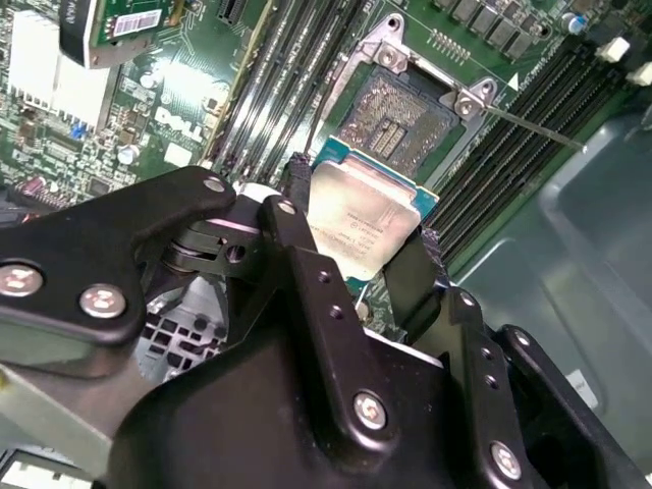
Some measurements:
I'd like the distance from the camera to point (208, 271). 103 mm.
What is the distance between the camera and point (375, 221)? 146 mm.
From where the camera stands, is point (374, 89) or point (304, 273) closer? Point (304, 273).
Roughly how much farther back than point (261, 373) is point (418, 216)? 77 mm.
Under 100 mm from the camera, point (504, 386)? Yep.
